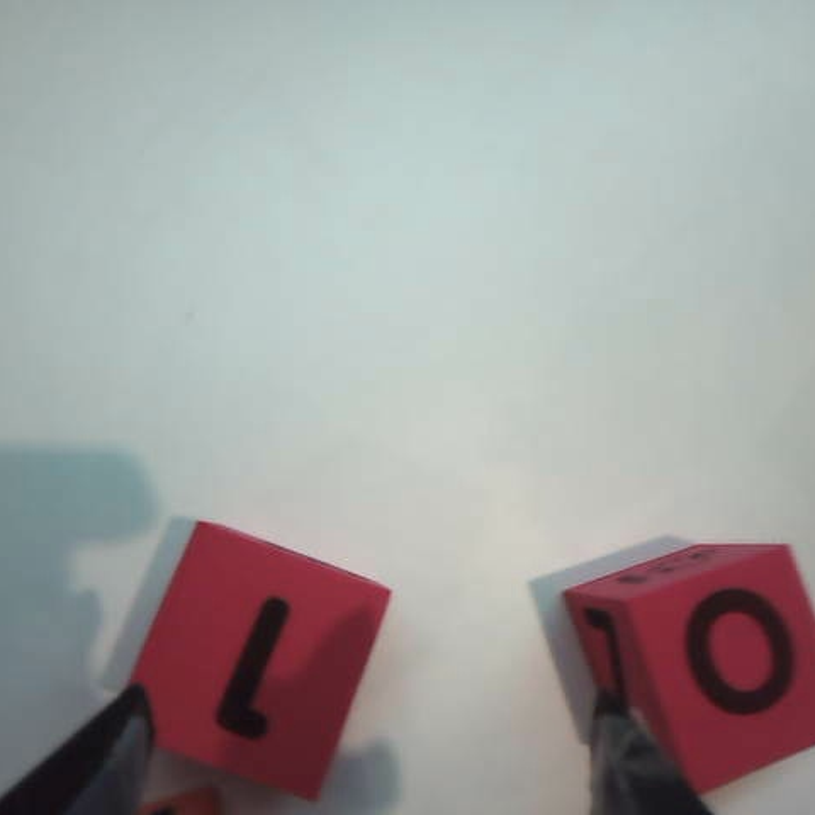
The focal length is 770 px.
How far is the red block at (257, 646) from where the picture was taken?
That's 18.8 cm.
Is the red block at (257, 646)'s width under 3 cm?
No
